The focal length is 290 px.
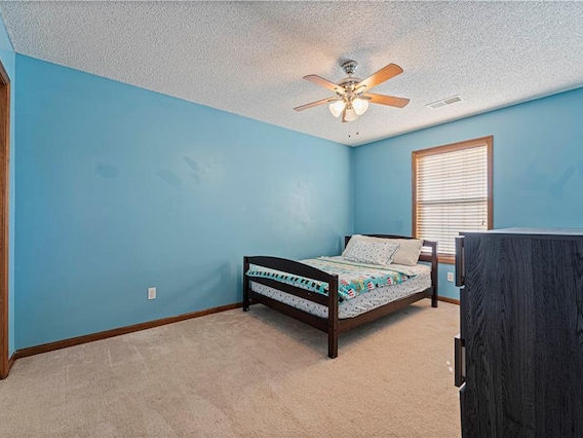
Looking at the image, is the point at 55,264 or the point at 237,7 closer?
the point at 237,7

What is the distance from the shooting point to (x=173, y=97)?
10.4 feet

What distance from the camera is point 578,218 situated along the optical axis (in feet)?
9.57

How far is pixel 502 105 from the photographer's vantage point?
11.1ft

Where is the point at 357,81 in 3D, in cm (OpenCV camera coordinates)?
(55, -113, 237)

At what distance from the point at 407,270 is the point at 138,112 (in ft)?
11.3

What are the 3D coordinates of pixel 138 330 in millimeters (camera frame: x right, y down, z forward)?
(-1548, 1124, 2907)

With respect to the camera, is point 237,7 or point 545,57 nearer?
point 237,7

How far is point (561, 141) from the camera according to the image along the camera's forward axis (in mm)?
3027

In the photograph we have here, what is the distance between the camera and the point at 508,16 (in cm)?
190

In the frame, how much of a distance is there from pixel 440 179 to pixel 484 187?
1.92 ft

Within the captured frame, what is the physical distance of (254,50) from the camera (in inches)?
90.8

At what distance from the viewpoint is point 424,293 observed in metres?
3.62

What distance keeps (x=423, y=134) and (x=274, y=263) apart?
297cm

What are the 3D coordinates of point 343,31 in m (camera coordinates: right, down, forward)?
(0.37, -1.33, 2.04)

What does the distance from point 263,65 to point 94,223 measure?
2.12 m

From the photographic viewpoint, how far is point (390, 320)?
10.8ft

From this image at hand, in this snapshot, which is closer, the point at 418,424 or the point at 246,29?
the point at 418,424

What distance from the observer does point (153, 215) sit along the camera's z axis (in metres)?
3.04

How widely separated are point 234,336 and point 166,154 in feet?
6.65

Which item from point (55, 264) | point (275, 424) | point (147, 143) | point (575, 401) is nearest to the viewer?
point (575, 401)

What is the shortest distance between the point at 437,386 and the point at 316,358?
893 millimetres

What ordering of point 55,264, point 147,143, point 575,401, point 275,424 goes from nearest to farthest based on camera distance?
point 575,401 < point 275,424 < point 55,264 < point 147,143
